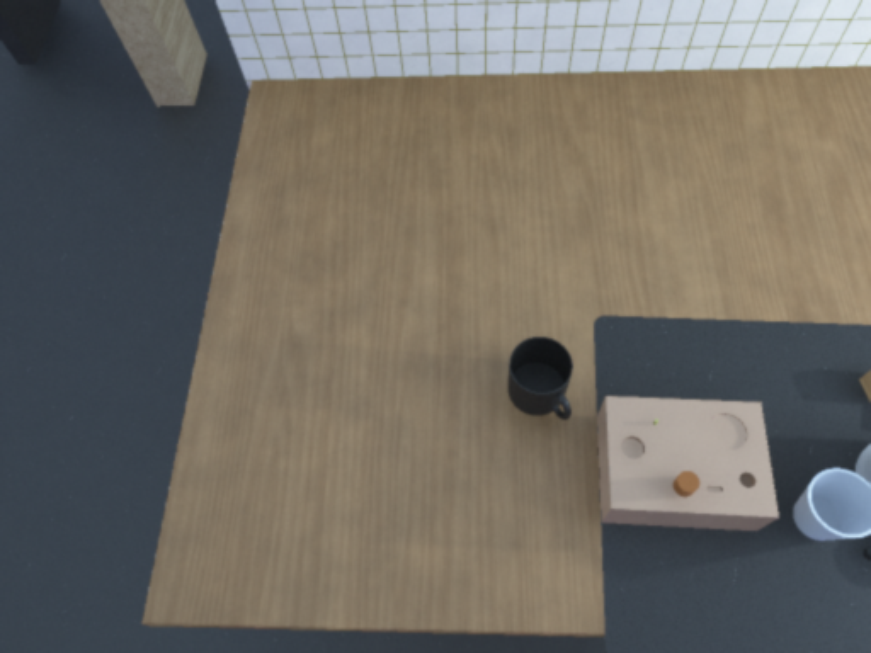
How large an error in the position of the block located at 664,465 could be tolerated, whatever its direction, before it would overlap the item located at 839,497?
36 millimeters.
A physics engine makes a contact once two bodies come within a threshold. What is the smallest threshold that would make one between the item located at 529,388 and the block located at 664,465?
41 millimeters.
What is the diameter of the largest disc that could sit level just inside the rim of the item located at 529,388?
80 millimeters.
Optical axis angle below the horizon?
62°.
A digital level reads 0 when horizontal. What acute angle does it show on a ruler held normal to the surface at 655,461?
90°.
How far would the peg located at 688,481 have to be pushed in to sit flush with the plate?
22 millimeters.
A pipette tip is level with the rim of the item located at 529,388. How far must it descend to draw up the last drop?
79 millimeters.
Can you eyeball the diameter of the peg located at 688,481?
26 millimeters.
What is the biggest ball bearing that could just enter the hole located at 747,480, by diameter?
19 millimeters.
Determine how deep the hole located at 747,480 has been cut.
15 millimeters.
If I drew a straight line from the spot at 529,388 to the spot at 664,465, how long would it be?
213 millimeters.
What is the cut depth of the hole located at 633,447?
8 millimeters.
